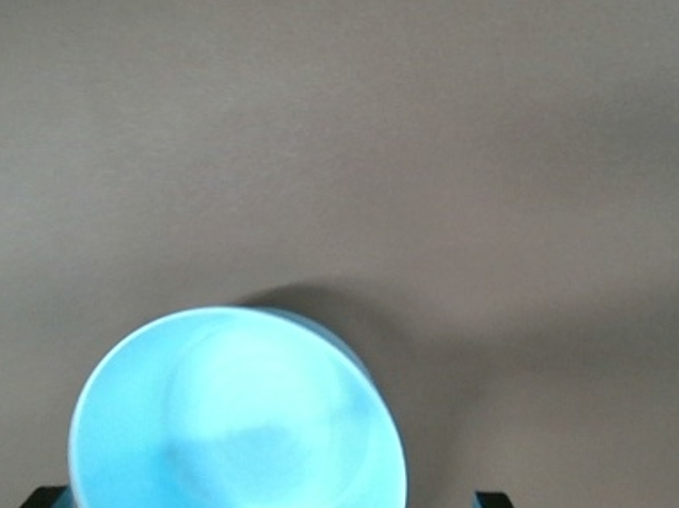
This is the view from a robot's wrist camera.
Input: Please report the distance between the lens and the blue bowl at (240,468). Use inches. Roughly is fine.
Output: 11 inches.
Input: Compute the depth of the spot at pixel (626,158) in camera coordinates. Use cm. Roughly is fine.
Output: 24 centimeters.
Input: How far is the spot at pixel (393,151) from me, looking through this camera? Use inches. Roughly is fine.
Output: 10 inches.
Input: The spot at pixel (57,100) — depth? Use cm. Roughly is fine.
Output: 27 centimeters.
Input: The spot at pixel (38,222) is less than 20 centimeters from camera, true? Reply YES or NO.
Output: NO.
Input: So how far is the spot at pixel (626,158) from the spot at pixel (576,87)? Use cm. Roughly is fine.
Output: 3 centimeters.
